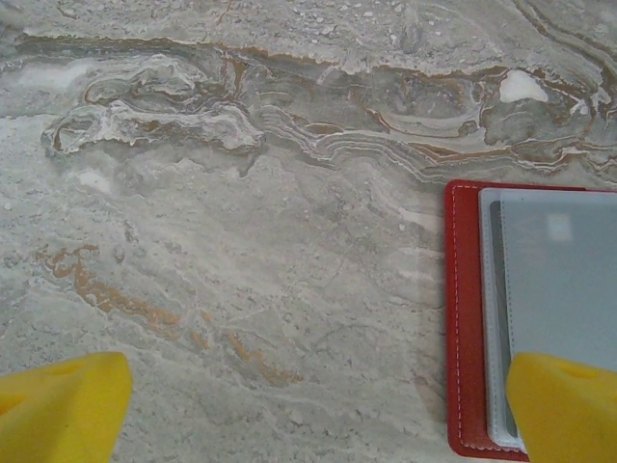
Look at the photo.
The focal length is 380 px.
In terms of distance to the camera, between the surface at (333, 257) and the surface at (16, 117) the larger belongs to the surface at (16, 117).
The depth of the surface at (405, 144) is 17.0cm.
The distance between the camera and the surface at (501, 407) comes out to 13.7cm.
Comparing the surface at (38, 405) with the surface at (325, 92), the nearer to the camera is the surface at (38, 405).
The actual distance between the surface at (405, 144) and the surface at (38, 405) is close to 15.4cm.
Along the camera's viewing axis, the surface at (252, 18) is 19.2cm out.
